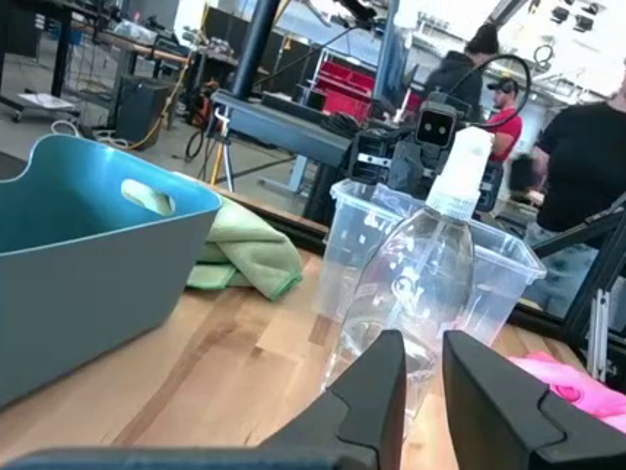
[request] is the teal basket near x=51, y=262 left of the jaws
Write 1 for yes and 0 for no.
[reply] 1
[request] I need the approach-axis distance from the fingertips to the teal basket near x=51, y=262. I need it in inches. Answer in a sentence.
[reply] Looking down the gripper's axis, the fingertips are behind the teal basket near x=51, y=262 by 5.4 in.
